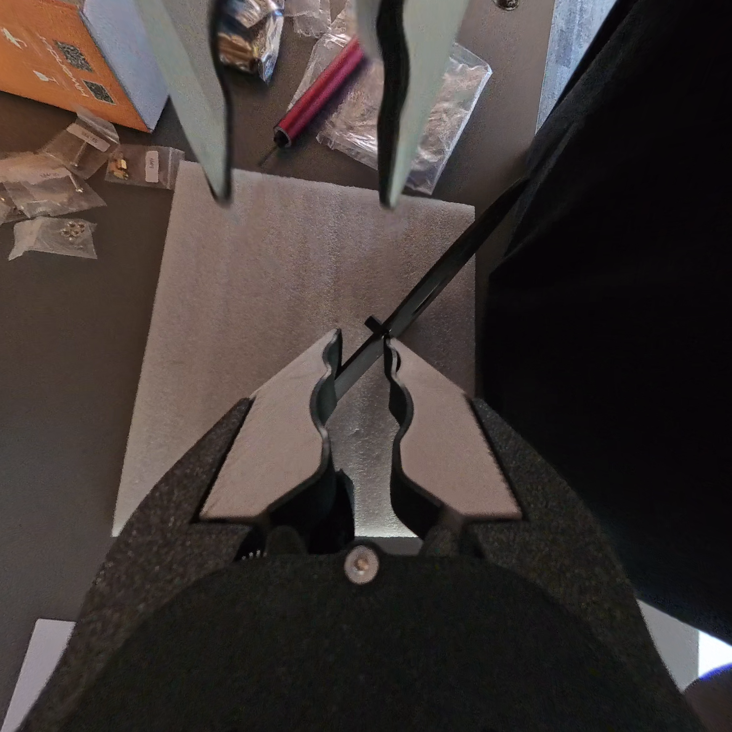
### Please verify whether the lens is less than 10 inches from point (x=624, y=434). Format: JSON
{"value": true}

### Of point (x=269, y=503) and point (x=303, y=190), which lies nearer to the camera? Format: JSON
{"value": "point (x=269, y=503)"}

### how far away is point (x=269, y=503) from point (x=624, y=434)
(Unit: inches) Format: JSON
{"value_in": 7.1}

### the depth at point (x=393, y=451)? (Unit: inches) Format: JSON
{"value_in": 3.0}

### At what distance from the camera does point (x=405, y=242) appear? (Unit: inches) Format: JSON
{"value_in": 11.6}

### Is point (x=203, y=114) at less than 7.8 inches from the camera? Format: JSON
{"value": true}

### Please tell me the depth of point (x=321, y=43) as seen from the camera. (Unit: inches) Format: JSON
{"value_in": 12.6}

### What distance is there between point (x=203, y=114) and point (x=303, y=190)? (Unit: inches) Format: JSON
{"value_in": 9.1}

